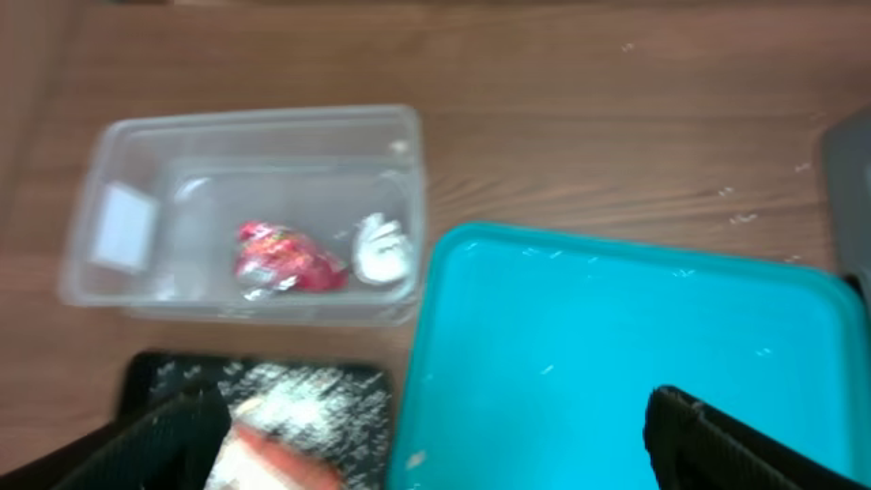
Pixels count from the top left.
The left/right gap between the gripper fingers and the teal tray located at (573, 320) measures 14 cm right.
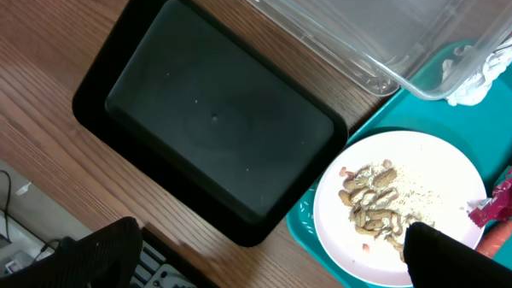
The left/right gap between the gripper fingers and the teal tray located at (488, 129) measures 24 cm right.
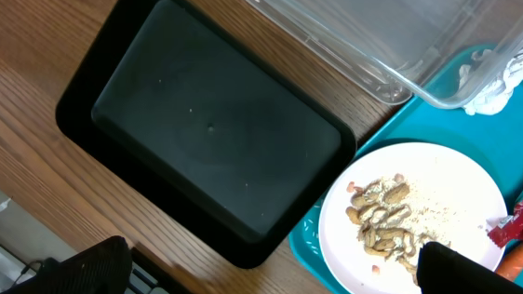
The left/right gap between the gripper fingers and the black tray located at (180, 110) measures 11 cm left.
